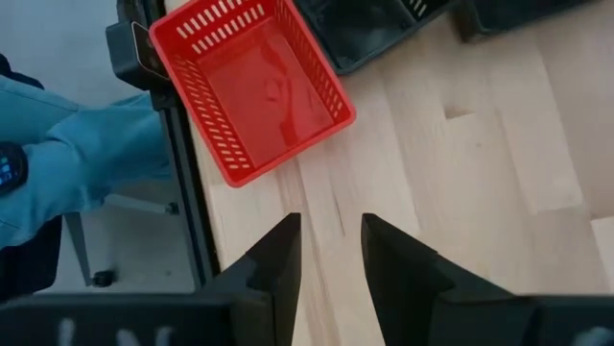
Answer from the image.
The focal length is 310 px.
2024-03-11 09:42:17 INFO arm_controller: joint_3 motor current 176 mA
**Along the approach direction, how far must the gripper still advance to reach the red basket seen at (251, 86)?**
0.219 m

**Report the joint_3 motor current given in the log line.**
The joint_3 motor current is 176 mA.

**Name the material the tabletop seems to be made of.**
Light wood

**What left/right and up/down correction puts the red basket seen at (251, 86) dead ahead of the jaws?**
0.063 m to the left, 0.029 m up

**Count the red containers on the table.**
One

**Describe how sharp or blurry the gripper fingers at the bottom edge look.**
Somewhat blurry

